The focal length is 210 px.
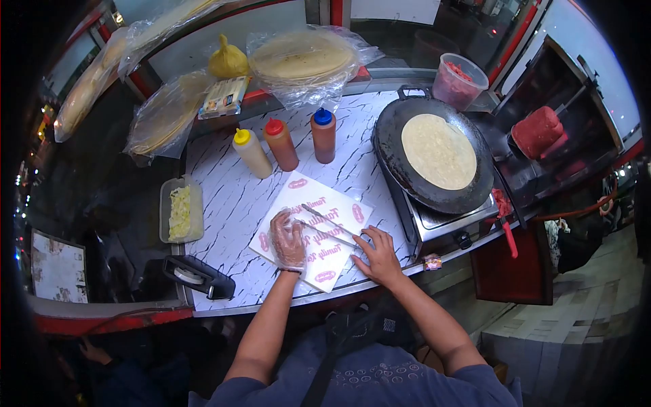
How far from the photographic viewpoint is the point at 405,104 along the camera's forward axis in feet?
1.570

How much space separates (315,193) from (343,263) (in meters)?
0.203

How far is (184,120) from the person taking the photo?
331mm

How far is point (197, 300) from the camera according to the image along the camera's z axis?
0.493m

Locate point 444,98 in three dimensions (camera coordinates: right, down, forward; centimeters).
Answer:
(43.2, -43.9, 63.9)

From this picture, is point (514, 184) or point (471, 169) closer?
point (471, 169)

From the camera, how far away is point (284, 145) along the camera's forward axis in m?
0.480

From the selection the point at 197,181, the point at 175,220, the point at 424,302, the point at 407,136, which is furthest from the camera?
the point at 197,181

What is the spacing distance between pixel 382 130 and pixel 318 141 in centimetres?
15.7

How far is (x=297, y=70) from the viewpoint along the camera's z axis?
32.5 cm

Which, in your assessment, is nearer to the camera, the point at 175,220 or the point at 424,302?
the point at 424,302

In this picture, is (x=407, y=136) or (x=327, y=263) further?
(x=327, y=263)

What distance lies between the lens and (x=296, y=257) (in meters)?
0.463

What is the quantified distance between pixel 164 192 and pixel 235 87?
1.412ft

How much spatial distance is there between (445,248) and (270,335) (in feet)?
1.545

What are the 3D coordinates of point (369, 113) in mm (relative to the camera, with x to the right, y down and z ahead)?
(123, -335, 655)

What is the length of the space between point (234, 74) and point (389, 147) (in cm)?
39.8

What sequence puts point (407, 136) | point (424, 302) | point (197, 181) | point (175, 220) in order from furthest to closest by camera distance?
point (197, 181) → point (175, 220) → point (407, 136) → point (424, 302)

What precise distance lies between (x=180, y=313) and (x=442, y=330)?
67.3 centimetres

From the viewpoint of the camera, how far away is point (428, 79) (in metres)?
0.683

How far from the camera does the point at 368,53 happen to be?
33.5 cm

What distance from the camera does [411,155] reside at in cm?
44.5

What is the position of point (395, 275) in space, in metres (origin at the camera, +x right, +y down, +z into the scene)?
(0.148, 0.152, 0.465)
